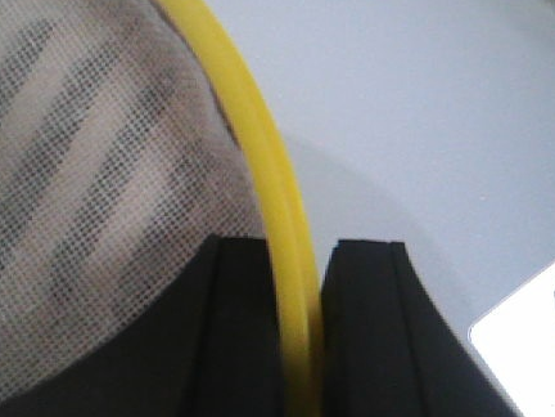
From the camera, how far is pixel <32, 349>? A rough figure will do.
14 cm.
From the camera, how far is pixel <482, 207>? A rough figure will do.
23 cm.
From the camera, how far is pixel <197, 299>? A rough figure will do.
9 cm.
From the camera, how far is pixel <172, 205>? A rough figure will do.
14 cm.
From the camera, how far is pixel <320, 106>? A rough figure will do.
24 cm.
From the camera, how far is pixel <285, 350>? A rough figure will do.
10 cm.
